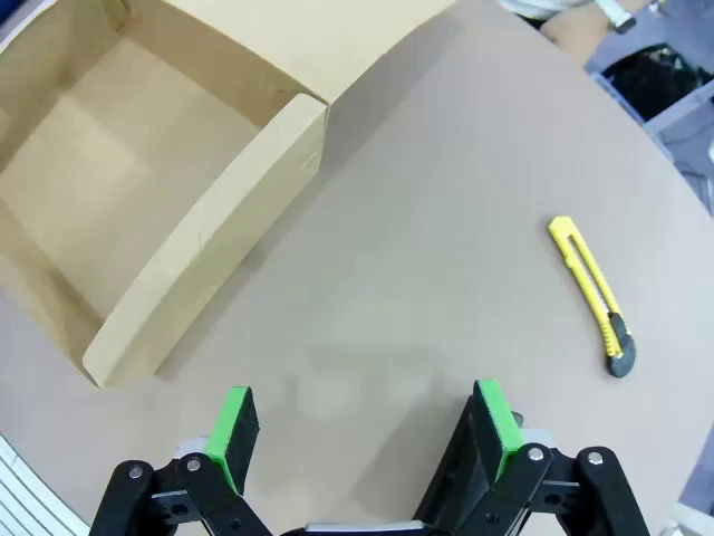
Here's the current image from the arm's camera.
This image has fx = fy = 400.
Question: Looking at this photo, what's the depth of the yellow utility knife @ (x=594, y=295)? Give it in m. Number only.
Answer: 0.289

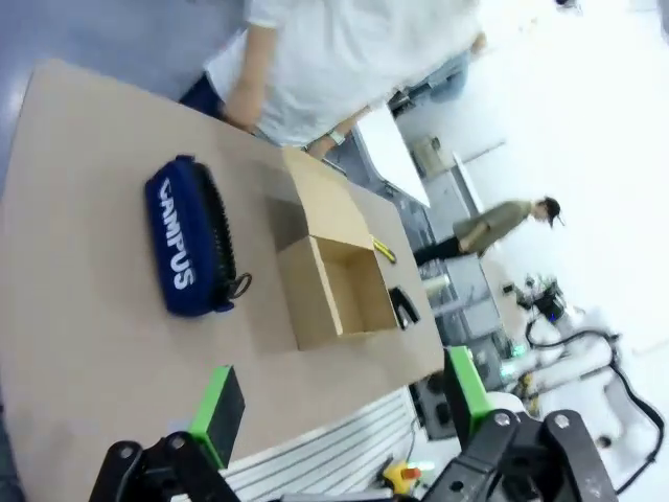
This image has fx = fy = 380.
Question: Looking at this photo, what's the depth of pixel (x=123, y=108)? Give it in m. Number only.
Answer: 0.506

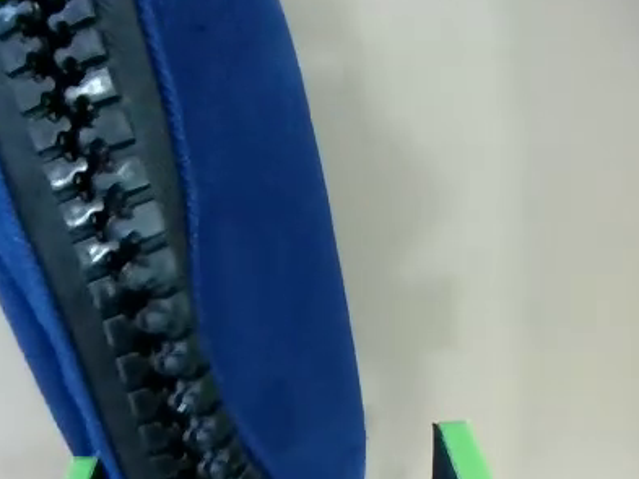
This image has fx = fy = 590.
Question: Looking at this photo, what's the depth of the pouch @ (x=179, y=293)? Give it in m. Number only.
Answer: 0.103

